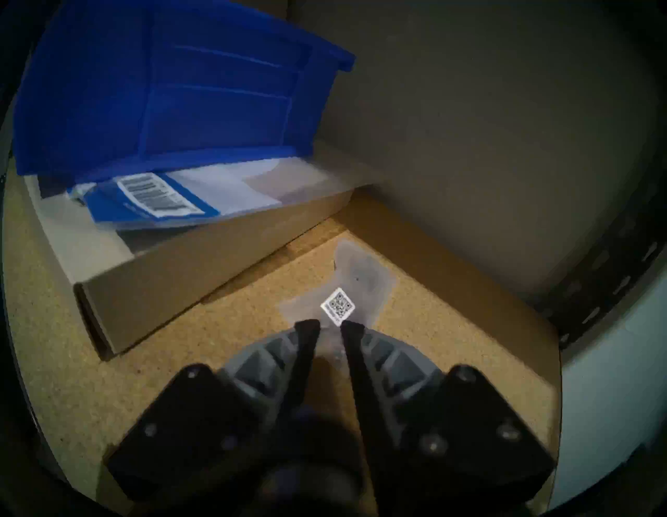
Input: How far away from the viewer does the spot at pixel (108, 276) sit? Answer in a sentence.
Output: That's 6.9 cm.
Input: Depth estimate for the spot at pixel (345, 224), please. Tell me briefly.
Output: 22.2 cm.
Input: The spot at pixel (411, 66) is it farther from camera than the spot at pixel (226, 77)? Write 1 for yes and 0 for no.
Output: 1
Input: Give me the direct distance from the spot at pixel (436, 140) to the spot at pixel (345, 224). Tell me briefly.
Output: About 12.8 cm.
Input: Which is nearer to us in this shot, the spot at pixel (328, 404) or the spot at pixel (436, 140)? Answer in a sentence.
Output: The spot at pixel (328, 404) sits closer.
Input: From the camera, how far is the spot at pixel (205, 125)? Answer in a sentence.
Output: That's 11.6 cm.
